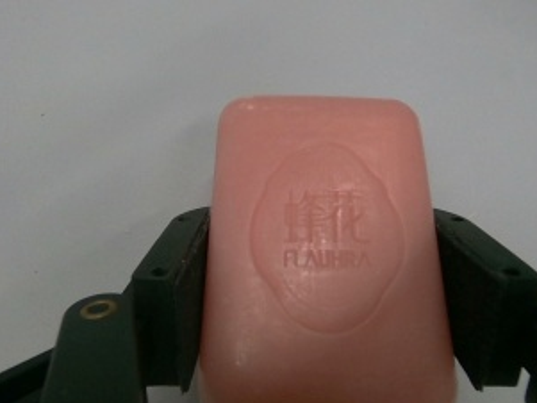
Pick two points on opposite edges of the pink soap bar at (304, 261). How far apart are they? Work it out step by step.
Real size ~ 4.7 cm
Edges: (209, 261), (437, 261)
Size in the image = 437 - 209 = 228 px
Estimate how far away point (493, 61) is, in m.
0.14
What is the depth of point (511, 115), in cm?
13.6
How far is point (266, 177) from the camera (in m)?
0.08
